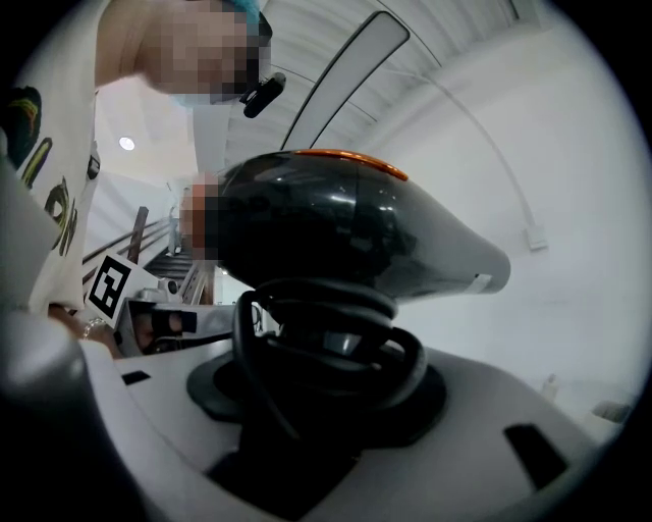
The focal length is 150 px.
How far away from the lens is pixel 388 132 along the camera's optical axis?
36.27 inches

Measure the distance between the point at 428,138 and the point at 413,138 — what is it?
0.116 m

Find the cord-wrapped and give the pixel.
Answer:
(305, 347)

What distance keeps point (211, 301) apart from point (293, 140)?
2.544 meters

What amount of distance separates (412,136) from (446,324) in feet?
3.724

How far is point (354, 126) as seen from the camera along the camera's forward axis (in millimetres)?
1083

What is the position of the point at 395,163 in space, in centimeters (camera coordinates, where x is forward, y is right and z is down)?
(89.8, 47.7, -65.1)

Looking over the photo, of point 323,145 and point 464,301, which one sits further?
point 323,145

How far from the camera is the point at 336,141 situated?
1233 millimetres

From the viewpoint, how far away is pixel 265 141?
3.762 ft

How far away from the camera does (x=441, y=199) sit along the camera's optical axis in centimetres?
66.0

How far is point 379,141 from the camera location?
1.002m

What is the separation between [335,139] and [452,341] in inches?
67.42

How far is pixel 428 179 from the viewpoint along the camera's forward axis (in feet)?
2.345

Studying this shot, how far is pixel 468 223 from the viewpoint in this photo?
0.553 m

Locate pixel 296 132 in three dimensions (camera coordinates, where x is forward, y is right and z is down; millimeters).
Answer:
(811, -182, -812)
